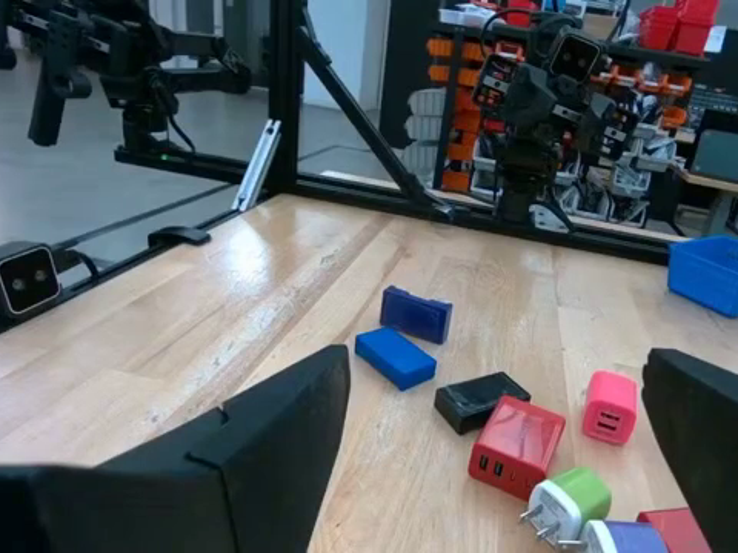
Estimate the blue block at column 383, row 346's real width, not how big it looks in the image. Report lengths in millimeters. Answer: Somewhere near 32 mm.
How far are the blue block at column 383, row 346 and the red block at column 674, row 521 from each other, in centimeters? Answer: The distance is about 22.6 cm.
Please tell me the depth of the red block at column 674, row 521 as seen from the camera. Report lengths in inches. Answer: Around 10.2 in.
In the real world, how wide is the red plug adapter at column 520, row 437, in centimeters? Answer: Close to 4.2 cm.
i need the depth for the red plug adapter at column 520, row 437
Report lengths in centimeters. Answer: Roughly 29.9 cm.
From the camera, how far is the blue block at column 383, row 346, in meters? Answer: Estimated at 0.390 m.
